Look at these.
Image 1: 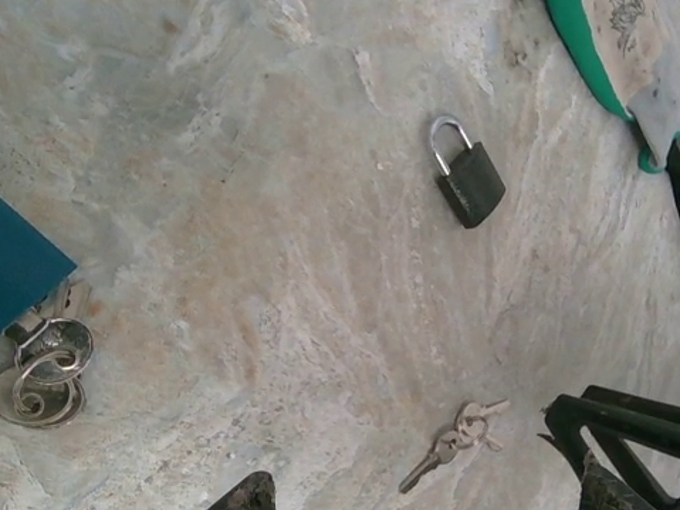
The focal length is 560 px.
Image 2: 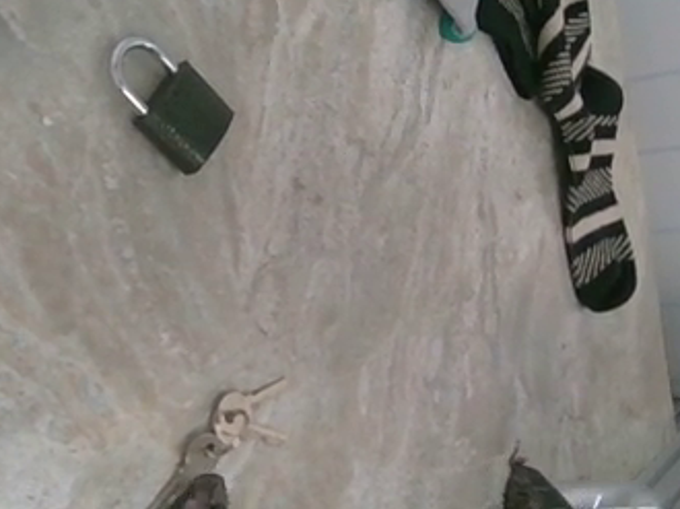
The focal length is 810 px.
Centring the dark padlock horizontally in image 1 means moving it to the left.
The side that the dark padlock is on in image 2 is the left.
